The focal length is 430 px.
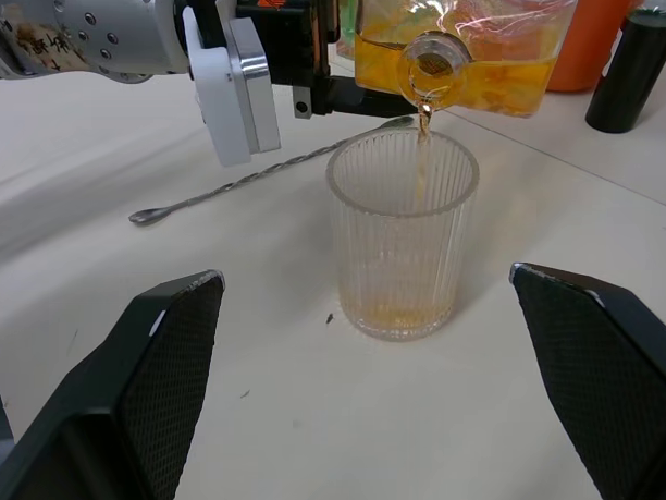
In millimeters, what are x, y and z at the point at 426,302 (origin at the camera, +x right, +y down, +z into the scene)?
(47, 26, 218)

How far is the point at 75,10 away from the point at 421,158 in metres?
0.181

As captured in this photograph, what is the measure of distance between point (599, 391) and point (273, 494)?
15.7 centimetres

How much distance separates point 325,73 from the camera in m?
0.232

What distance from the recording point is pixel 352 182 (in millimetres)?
218

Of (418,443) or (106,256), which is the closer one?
(418,443)

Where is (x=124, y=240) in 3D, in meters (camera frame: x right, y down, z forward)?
(-0.149, -0.007, 0.304)

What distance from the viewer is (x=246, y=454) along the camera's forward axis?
0.650 feet

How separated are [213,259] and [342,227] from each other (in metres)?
0.122

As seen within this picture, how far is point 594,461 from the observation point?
75 mm

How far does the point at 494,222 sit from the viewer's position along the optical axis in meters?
0.289

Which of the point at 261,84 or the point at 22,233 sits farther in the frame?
the point at 22,233

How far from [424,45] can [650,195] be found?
222 mm

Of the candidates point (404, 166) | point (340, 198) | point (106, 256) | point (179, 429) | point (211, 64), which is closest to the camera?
point (179, 429)

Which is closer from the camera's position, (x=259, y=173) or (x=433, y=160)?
(x=433, y=160)

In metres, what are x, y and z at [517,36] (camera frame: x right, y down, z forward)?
(0.075, -0.087, 0.173)

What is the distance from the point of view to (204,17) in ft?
0.510

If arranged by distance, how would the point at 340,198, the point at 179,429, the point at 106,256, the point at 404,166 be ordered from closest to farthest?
1. the point at 179,429
2. the point at 340,198
3. the point at 404,166
4. the point at 106,256

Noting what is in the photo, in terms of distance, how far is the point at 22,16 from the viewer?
207 millimetres

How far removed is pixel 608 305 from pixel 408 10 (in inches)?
6.00

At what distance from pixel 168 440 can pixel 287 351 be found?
0.551ft

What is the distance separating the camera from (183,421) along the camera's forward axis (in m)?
0.077

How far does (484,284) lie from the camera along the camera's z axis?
10.06 inches
